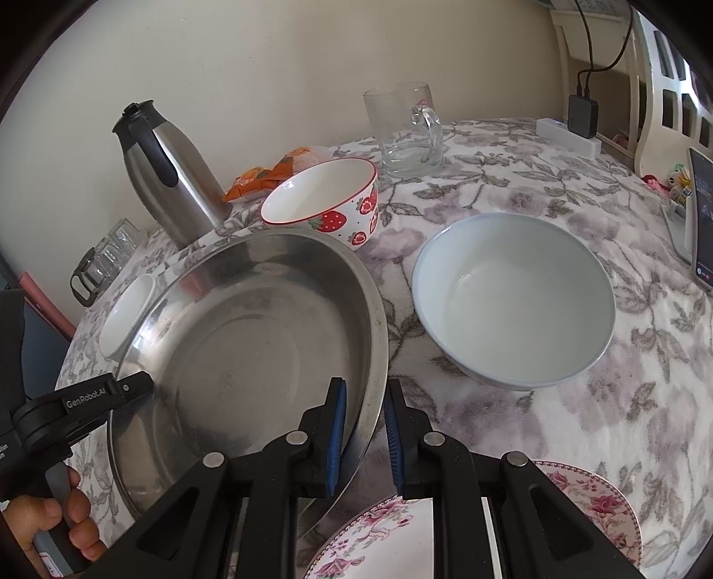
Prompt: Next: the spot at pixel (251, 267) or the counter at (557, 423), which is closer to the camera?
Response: I'd say the counter at (557, 423).

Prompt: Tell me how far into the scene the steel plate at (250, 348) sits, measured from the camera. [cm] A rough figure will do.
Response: Depth: 18 centimeters.

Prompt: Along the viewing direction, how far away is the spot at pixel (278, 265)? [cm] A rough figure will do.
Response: The spot at pixel (278, 265) sits about 20 centimeters away.

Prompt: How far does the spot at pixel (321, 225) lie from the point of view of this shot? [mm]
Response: The depth is 202 millimeters.

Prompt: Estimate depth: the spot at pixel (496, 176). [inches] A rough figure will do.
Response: 10 inches.

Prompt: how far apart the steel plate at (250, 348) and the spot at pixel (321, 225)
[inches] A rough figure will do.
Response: roughly 4 inches

